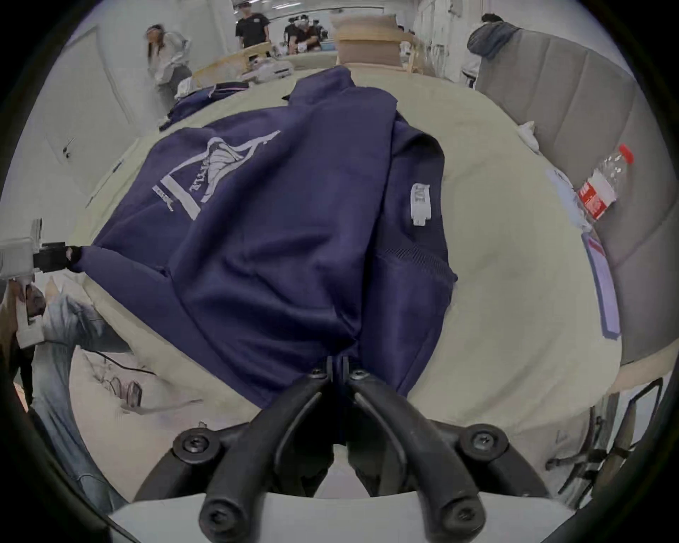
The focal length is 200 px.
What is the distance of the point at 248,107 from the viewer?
0.35 meters

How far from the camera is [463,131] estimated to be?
0.817 ft

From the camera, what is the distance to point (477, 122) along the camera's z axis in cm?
27.8

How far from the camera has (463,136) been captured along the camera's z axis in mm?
240

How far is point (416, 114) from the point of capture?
0.898 ft

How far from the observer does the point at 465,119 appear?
10.97 inches

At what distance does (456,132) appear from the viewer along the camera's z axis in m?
0.24

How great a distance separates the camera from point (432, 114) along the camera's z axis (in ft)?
0.91

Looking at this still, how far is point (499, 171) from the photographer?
0.668 feet
